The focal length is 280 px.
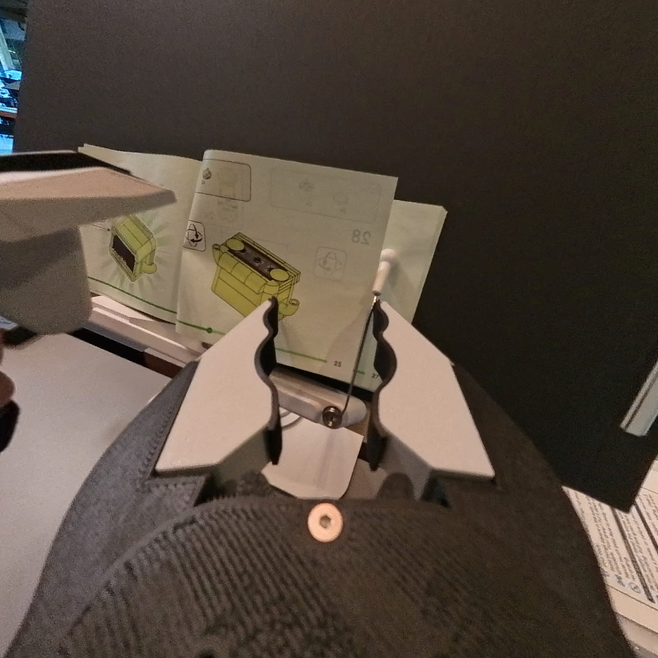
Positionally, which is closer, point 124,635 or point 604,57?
point 124,635

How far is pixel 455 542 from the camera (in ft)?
0.16

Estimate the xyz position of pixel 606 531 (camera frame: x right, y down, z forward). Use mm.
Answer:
(257, 187, 267)

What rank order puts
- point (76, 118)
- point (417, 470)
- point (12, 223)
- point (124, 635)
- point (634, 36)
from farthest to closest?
point (76, 118)
point (634, 36)
point (12, 223)
point (417, 470)
point (124, 635)

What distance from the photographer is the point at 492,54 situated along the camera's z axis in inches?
4.95

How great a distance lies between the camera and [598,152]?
0.389ft

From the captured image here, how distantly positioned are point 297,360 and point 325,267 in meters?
0.05

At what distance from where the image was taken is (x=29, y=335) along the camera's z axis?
357 mm

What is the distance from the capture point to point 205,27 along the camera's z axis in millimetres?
166

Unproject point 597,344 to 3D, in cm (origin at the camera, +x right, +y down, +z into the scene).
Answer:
(11.8, 0.6, 12.6)

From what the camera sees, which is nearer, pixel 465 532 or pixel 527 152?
pixel 465 532

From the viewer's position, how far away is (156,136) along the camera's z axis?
182mm

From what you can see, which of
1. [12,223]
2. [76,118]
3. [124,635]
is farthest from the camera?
[76,118]

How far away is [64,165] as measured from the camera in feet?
0.42

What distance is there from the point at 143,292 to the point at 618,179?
0.26 meters

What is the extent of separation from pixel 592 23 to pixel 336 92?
108 millimetres

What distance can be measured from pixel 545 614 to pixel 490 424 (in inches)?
1.46

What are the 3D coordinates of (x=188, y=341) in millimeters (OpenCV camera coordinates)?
(-90, 7, 180)

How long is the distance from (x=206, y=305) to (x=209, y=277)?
16 millimetres

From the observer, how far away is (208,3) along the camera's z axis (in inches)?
6.47

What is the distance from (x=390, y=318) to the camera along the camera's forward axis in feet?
0.38

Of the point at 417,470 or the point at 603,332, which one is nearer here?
the point at 417,470

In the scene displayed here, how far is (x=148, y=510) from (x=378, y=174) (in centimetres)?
15.9
